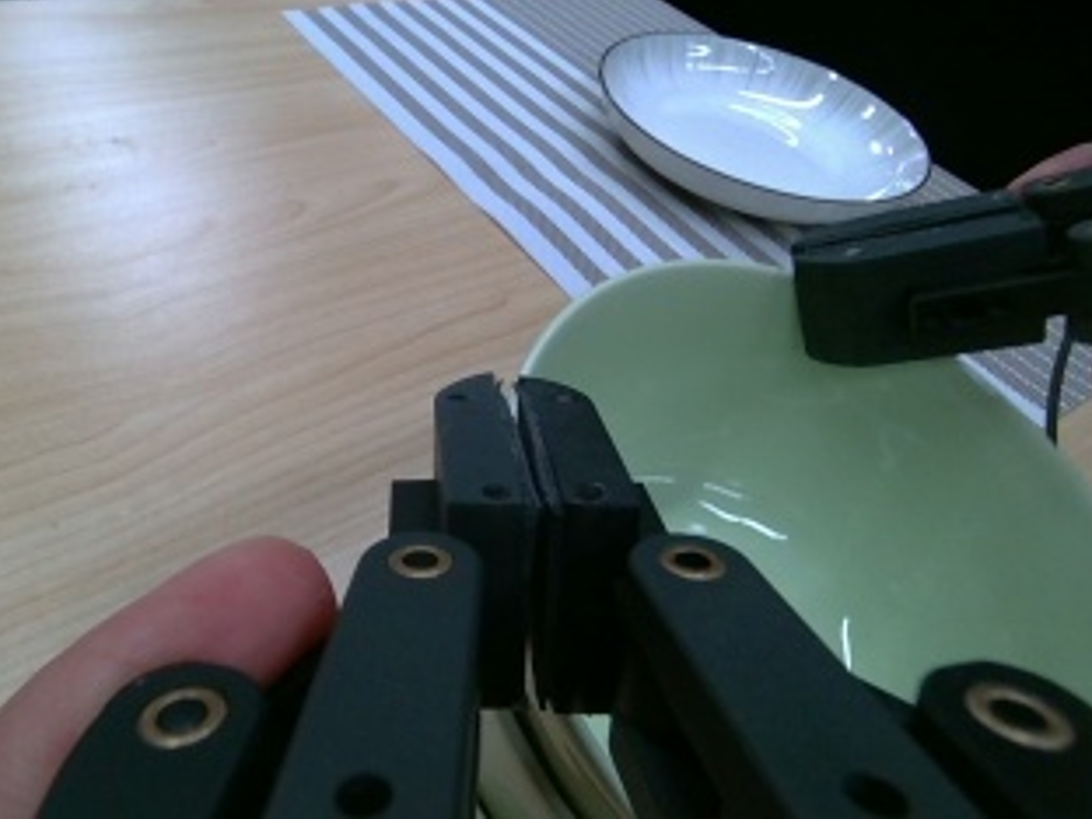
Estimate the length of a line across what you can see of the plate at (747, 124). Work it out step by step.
Real span ≈ 17.3 cm
Edges: (599, 77), (921, 184)
Span in pixels = √((921 − 599)² + (184 − 77)²) = 339 px
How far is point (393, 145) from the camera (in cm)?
38.8
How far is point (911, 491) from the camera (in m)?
0.18
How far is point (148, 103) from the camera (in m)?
0.38
